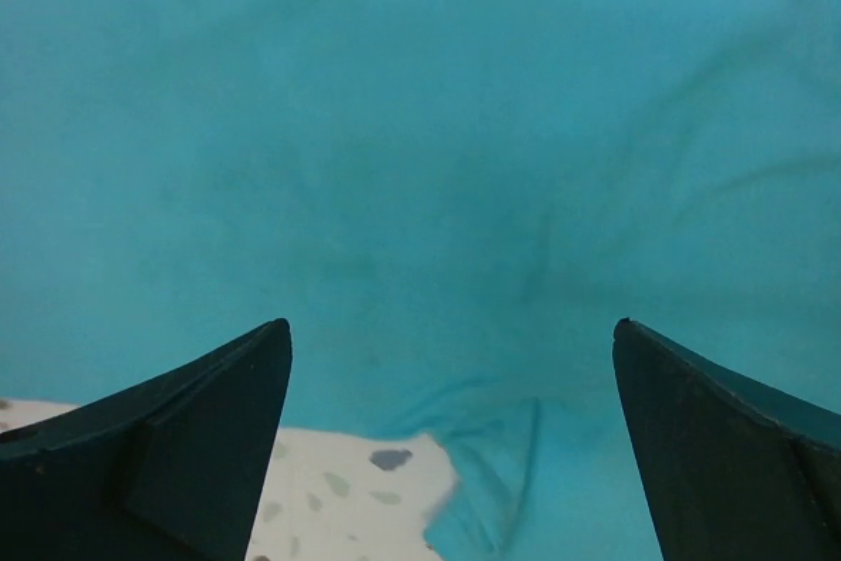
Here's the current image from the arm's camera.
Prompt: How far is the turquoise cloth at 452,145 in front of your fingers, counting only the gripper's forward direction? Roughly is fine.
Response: 4 in

